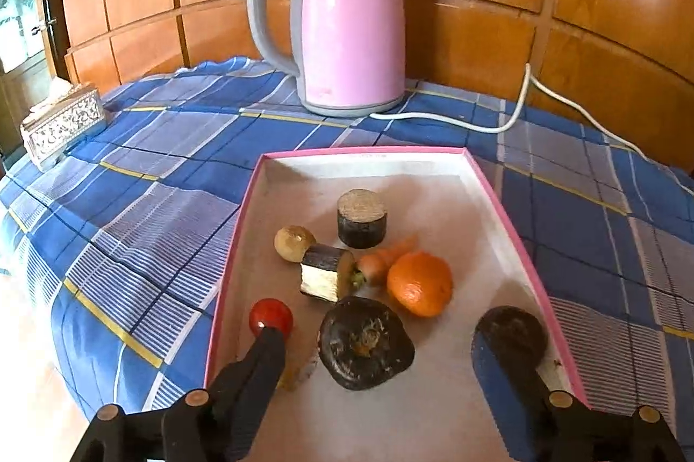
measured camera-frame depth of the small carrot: 20.2 cm
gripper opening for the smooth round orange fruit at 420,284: 3.7 cm
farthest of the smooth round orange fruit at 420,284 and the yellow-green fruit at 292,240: The yellow-green fruit
